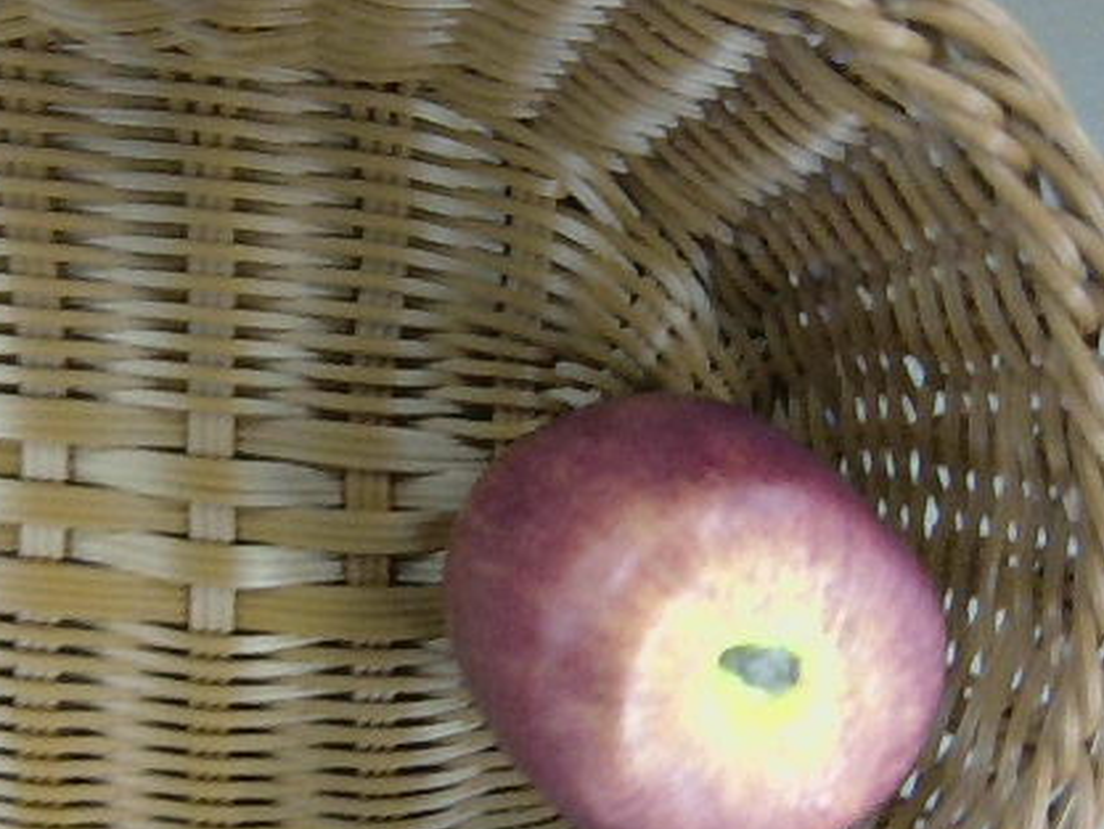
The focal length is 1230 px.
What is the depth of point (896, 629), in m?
0.185
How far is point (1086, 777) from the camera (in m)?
0.197
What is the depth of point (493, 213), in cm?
23.3
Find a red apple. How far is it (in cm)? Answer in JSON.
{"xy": [700, 639], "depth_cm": 17.6}
